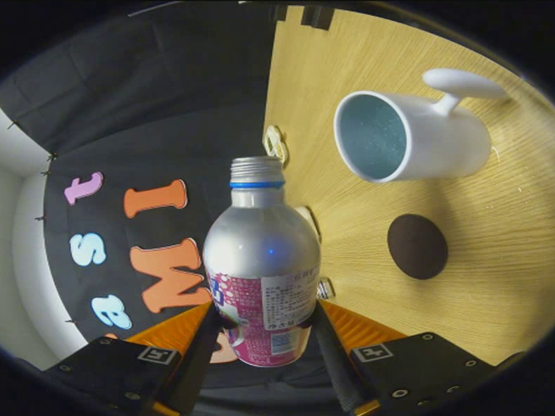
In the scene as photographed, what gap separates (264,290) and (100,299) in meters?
0.832

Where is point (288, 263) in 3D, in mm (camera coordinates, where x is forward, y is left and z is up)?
(98, -5, -28)

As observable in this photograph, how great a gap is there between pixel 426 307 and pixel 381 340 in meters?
0.128

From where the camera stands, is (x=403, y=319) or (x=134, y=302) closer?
(x=403, y=319)

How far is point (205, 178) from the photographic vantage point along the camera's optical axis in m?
0.674

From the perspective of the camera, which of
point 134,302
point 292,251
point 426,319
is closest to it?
point 292,251

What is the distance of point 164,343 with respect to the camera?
7.6cm

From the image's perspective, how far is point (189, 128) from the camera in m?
0.645

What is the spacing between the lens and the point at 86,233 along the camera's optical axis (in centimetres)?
58.9

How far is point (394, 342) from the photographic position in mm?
68

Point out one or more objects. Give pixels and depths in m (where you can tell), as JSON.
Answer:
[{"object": "round dark brown coaster", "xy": [417, 246], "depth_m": 0.171}, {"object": "wooden table", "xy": [525, 257]}, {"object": "white cup", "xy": [420, 142]}, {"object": "bottle", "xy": [262, 264], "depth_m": 0.095}]

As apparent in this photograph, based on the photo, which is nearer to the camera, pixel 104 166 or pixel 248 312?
pixel 248 312

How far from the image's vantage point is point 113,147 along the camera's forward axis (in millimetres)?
618

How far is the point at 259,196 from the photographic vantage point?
104mm

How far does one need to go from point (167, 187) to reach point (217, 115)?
30.4 centimetres

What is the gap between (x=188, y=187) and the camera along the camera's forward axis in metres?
0.660

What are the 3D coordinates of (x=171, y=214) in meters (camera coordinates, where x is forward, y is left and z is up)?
(0.646, 0.323, -0.021)

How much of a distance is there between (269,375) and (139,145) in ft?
3.371
